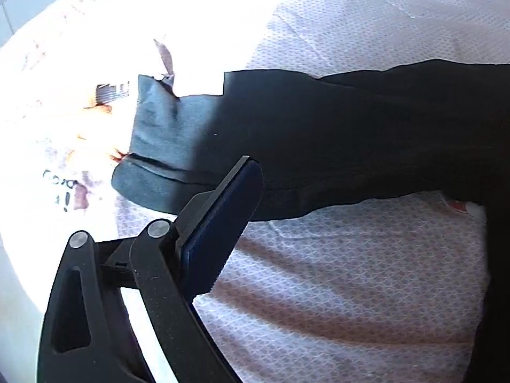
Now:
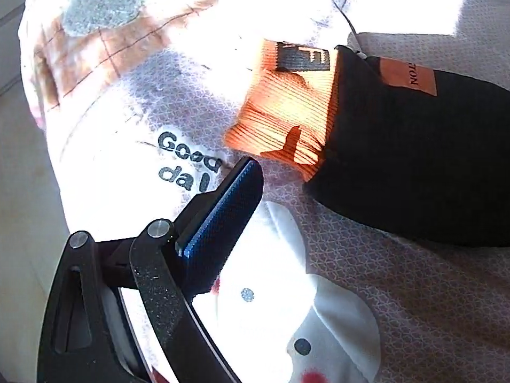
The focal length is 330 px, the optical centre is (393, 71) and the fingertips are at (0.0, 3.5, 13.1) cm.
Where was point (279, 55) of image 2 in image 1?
[97, 94]
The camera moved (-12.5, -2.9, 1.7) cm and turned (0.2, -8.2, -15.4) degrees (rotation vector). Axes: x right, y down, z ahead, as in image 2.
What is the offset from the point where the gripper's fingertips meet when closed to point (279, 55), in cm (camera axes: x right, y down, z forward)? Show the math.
Match in image 1: (97, 94)
Lens distortion: too large to triangulate
Estimated depth ≈ 18.3 cm
Right of the camera ≈ -6.6 cm
Down from the camera ≈ -0.9 cm
Offset = (right, down, depth) − fingertips = (-6.6, -0.9, 18.3) − (0.0, 3.5, 13.1) = (-6.6, -4.4, 5.2) cm
Between the fingers? no
